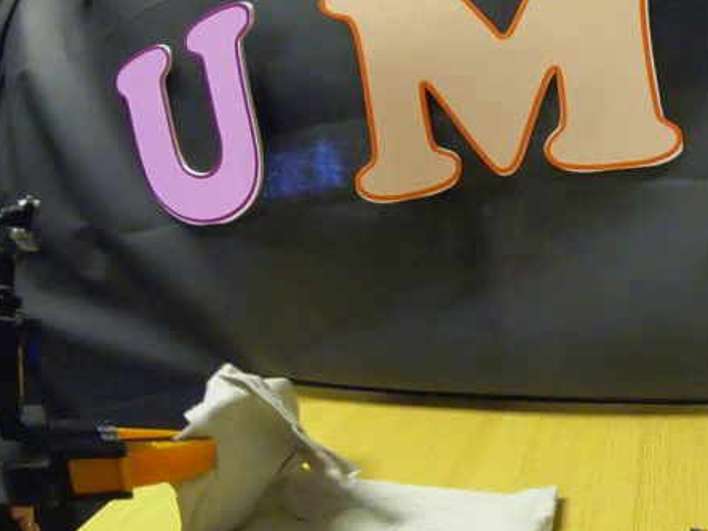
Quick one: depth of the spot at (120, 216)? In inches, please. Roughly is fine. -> Estimated at 32 in.
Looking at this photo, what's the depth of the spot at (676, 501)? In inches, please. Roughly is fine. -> It's 16 in away.
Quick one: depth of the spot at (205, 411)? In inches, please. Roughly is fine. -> Somewhere near 17 in.
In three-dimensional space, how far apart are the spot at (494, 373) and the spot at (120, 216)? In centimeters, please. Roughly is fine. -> Best guess: 68 cm.
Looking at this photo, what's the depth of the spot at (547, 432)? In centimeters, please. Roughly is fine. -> Roughly 59 cm from the viewpoint.
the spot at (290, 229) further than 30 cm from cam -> Yes
